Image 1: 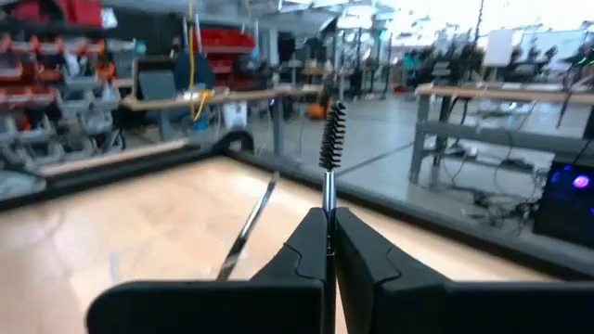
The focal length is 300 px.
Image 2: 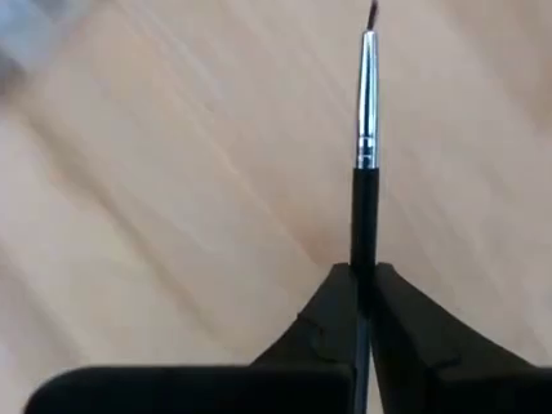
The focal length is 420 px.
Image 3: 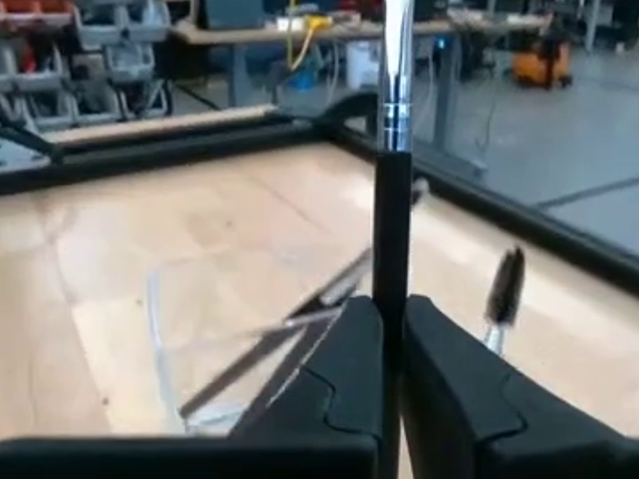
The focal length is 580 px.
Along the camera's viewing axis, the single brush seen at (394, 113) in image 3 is 10 cm out.
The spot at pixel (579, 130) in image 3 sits 364 cm from the camera.
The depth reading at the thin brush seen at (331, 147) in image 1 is 12 cm.
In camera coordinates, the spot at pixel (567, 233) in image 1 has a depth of 180 cm.
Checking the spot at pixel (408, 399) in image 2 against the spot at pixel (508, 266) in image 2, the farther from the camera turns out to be the spot at pixel (508, 266) in image 2.
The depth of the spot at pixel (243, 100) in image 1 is 241 cm.
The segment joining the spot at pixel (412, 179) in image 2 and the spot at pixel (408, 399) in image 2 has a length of 9 cm.
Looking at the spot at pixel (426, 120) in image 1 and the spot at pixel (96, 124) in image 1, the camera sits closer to the spot at pixel (96, 124) in image 1.
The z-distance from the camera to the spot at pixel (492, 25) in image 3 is 256 cm.
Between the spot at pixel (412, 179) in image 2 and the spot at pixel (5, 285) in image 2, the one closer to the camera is the spot at pixel (412, 179) in image 2.
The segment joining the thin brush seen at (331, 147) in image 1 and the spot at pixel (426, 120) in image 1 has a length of 265 cm.
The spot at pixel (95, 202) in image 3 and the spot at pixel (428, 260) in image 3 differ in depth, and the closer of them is the spot at pixel (428, 260) in image 3.
